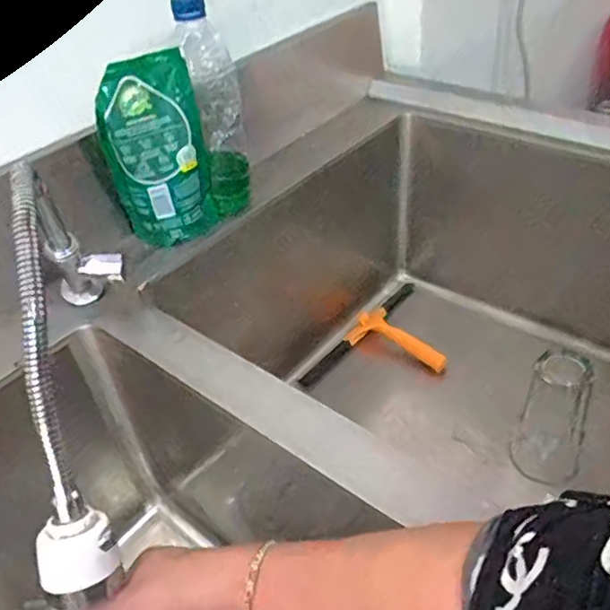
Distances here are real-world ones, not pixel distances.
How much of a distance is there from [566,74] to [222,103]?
798 mm

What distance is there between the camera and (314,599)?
1.135ft

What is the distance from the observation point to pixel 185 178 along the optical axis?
613 mm

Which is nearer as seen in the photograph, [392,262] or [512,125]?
[512,125]

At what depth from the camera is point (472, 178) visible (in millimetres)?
908

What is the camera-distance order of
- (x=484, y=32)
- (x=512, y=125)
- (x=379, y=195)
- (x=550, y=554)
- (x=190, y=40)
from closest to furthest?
(x=550, y=554) < (x=190, y=40) < (x=512, y=125) < (x=379, y=195) < (x=484, y=32)

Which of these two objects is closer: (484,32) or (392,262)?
(392,262)

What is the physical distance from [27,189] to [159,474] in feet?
1.310

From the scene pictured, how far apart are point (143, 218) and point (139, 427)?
22.3cm

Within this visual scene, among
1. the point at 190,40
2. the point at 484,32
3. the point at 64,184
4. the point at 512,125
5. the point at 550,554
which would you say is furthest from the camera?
the point at 484,32

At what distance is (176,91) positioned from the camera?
57.7 centimetres

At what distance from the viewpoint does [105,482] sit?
0.681 meters

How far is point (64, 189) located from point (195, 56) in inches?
7.68

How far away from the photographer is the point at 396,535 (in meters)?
0.341

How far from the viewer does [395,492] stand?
0.403m

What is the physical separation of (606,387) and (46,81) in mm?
835

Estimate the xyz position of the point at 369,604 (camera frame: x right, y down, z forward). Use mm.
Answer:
(36, 166, 331)

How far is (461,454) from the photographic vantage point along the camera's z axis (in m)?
0.755

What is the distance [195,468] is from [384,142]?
522mm

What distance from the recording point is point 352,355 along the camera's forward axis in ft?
2.931

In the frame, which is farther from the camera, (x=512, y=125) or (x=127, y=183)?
(x=512, y=125)

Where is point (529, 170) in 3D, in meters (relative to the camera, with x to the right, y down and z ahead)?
(0.310, -0.185, 0.822)

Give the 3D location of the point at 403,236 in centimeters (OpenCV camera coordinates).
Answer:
(15.8, -11.0, 95.7)
